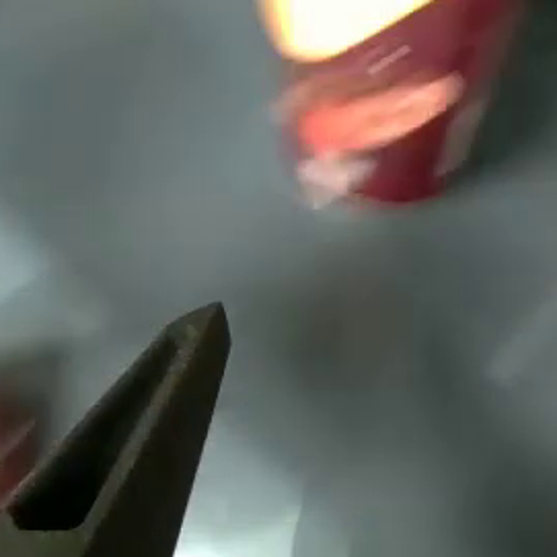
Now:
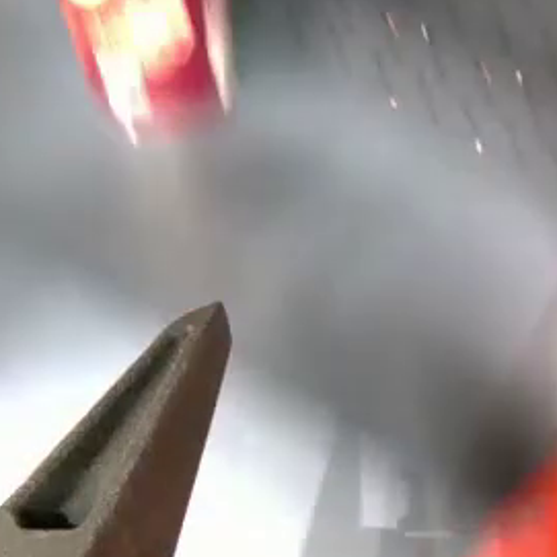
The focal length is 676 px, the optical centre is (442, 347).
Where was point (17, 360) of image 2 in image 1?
hidden
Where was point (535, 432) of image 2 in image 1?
out of view
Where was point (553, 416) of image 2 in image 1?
out of view
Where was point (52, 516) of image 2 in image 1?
on the gripper
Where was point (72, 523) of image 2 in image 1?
on the gripper
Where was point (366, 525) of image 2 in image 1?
out of view
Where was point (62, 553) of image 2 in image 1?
on the gripper
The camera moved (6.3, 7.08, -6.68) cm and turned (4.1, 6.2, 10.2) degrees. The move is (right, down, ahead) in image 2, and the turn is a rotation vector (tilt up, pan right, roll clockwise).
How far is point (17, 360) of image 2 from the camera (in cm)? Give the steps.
Same point in image 1: hidden, so can't triangulate
Depth by eye ≈ 26.4 cm
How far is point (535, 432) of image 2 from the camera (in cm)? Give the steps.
Same point in image 1: out of view, so can't triangulate
Depth by eye ≈ 29.1 cm
